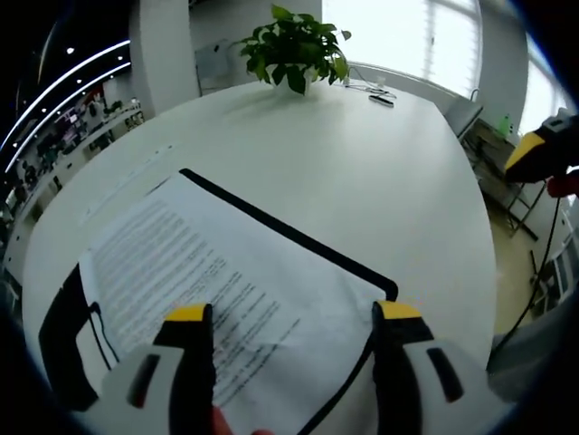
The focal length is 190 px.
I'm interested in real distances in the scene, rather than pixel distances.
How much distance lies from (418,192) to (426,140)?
255mm

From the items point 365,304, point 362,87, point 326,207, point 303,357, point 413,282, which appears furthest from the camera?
point 362,87

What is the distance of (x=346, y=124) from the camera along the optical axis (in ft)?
1.232

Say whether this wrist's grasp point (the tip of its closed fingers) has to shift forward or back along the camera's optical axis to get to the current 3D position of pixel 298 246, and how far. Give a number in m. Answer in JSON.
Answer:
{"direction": "forward", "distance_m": 0.037}

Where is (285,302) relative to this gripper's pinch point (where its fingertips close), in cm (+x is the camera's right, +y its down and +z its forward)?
(-0.8, -0.2, 0.3)

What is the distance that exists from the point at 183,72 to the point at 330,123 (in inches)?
106.36

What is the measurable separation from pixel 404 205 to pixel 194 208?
24.1 centimetres

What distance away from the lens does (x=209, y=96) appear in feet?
2.541

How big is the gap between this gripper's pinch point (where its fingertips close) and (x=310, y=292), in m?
0.014

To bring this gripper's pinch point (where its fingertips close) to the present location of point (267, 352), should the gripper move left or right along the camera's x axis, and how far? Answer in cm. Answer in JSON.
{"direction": "left", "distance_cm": 1.9}

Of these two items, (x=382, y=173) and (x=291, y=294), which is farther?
(x=382, y=173)

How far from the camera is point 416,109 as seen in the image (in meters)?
0.635

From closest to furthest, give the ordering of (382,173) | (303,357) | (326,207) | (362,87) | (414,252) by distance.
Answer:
(303,357), (414,252), (326,207), (382,173), (362,87)

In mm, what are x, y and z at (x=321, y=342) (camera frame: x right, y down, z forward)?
(18, 76, 98)

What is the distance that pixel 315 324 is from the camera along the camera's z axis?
10.6cm

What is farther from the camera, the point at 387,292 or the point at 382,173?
the point at 382,173

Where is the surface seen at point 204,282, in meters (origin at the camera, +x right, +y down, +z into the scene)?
(-0.068, 0.050, 0.131)

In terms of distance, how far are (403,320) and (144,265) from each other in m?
0.206

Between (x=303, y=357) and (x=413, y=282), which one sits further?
(x=413, y=282)

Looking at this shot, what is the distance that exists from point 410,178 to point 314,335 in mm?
250

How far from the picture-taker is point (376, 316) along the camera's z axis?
90 millimetres

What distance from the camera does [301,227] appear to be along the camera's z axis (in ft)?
0.593

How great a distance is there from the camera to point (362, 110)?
1.579 ft

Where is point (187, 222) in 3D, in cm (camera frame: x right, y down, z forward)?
(-10.7, 0.5, 17.5)

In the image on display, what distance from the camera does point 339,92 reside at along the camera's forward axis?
675mm

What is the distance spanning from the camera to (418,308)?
119mm

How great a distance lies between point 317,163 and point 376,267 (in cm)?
16.6
